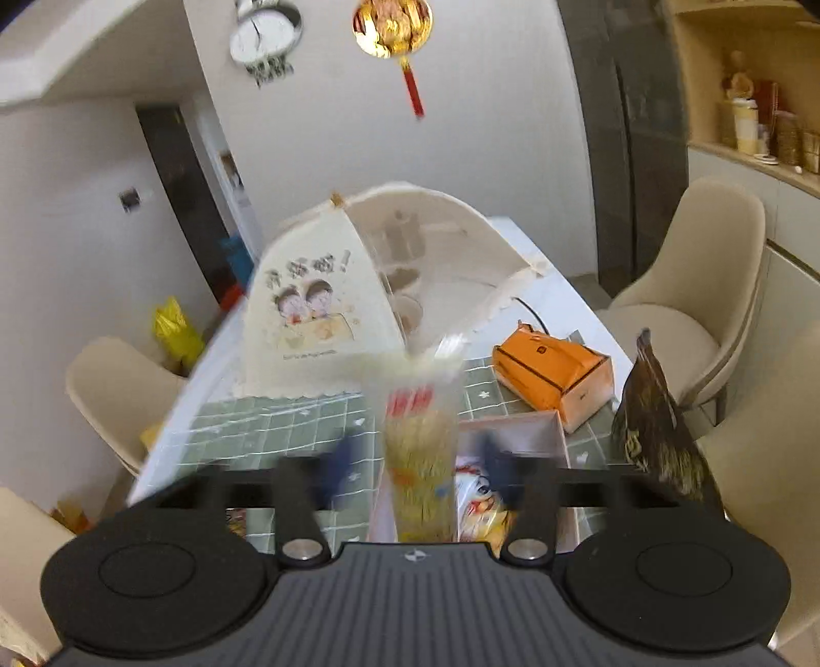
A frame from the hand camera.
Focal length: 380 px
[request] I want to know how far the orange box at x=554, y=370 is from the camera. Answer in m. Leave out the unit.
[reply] 0.425
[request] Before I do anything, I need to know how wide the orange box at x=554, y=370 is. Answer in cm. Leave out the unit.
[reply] 9.6
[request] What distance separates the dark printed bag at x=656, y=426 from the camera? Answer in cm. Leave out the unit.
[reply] 27.1
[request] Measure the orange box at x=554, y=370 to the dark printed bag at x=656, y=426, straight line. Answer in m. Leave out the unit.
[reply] 0.165
